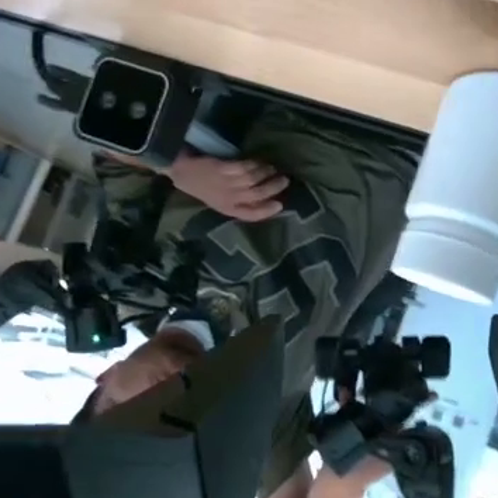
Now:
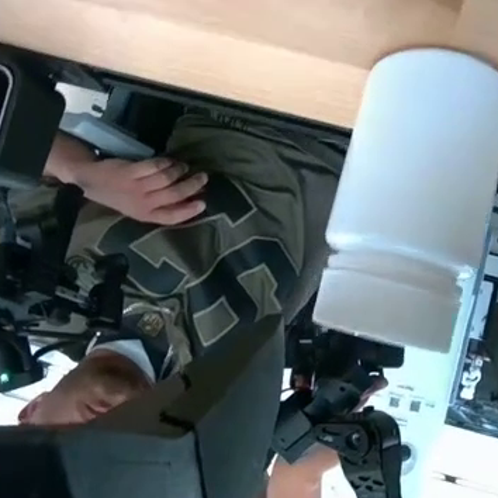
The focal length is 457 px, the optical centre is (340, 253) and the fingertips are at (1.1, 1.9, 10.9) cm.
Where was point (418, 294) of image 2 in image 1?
[474, 251]
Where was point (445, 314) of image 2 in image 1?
[492, 270]
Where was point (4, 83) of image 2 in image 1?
[163, 87]
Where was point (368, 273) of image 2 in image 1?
[439, 233]
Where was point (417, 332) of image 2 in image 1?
[471, 279]
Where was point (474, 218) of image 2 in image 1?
out of view
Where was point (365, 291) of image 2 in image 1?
[435, 246]
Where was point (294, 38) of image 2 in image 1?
[389, 60]
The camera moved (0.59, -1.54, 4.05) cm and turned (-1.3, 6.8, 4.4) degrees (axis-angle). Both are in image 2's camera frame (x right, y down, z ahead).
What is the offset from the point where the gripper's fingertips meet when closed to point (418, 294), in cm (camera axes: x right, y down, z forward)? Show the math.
In image 1: (474, 251)
Lens distortion: small
Without the rotation = (474, 251) rotated by (1.3, -6.8, -4.4) degrees = (416, 233)
Parallax in y = 233 - 294 = -61 px
Pixels from centre = 233 - 253 = -20 px
Depth = (focal length × move down - pixels from centre × move ahead) / parallax = (457 × (-1.54) - (-20) × 4.05) / (-61) = (-703.78 - (-81)) / (-61) = -622.78 / (-61) = 10.2 cm
Right of the camera = (x - centre x) × depth / focal length = (418 - 340) × 10.2 / 457 = 1.7 cm
Down from the camera = (y - centre y) × depth / focal length = (294 - 253) × 10.2 / 457 = 0.9 cm
Offset = (right, down, depth) - fingertips = (1.7, 0.9, 10.2) - (1.1, 1.9, 10.9) = (0.6, -1.0, -0.7) cm
If I closed now, would that point be between the fingertips? maybe
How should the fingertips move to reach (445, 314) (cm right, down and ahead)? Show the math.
In image 1: (492, 270)
Lens distortion: small
Without the rotation = (492, 270) rotated by (1.3, -6.8, -4.4) degrees = (434, 250)
Parallax in y = 250 - 314 = -64 px
Pixels from centre = 250 - 253 = -3 px
Depth = (focal length × move down - pixels from centre × move ahead) / parallax = (457 × (-1.54) - (-3) × 4.05) / (-64) = (-703.78 - (-12.15)) / (-64) = -691.63 / (-64) = 10.8 cm
Right of the camera = (x - centre x) × depth / focal length = (445 - 340) × 10.8 / 457 = 2.5 cm
Down from the camera = (y - centre y) × depth / focal length = (314 - 253) × 10.8 / 457 = 1.4 cm
Offset = (right, down, depth) - fingertips = (2.5, 1.4, 10.8) - (1.1, 1.9, 10.9) = (1.4, -0.5, -0.1) cm
If I closed now, would that point be between the fingertips? yes
